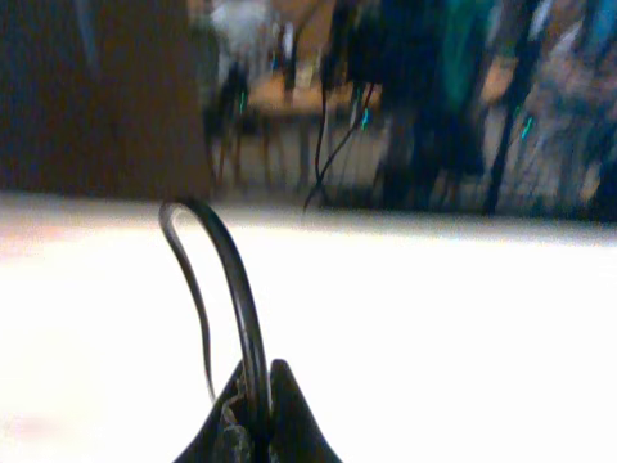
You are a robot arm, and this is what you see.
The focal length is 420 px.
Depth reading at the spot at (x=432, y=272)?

~260 mm

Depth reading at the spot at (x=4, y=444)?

~447 mm

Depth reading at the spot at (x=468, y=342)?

~273 mm

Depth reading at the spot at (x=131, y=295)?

~310 mm

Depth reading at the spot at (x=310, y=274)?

~274 mm

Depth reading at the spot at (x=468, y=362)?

~279 mm

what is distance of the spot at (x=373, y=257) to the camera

~263 mm

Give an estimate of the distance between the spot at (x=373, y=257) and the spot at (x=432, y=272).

~36 mm

